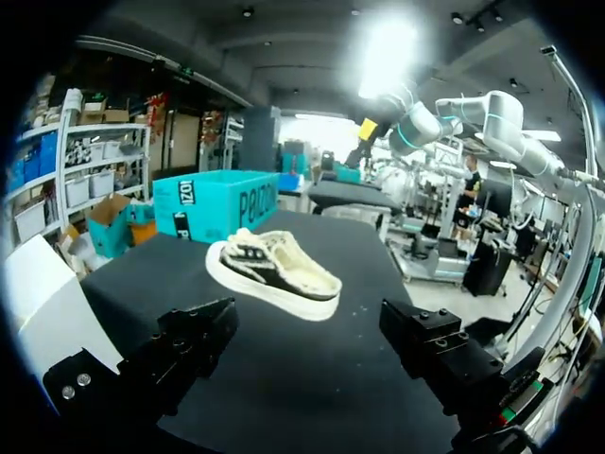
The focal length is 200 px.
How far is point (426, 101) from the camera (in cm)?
352.6
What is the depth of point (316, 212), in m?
1.487
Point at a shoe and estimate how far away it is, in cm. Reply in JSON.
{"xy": [266, 267], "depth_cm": 27.6}
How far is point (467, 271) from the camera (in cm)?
169.4
